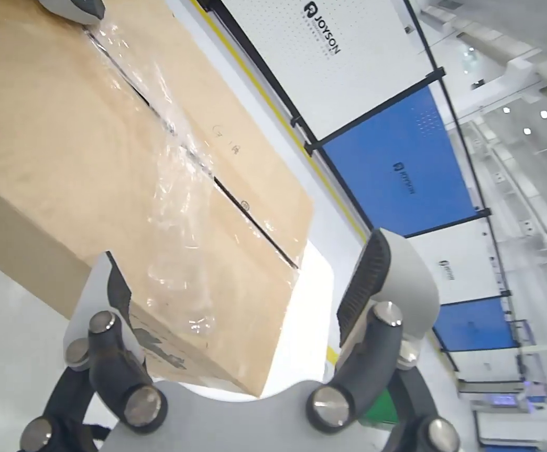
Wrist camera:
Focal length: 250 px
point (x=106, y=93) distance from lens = 0.162 meters.
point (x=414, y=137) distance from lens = 2.268 meters.
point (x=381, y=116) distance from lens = 2.224 meters.
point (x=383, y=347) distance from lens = 0.072 meters.
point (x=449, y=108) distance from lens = 2.057 meters.
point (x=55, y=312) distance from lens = 0.226 meters.
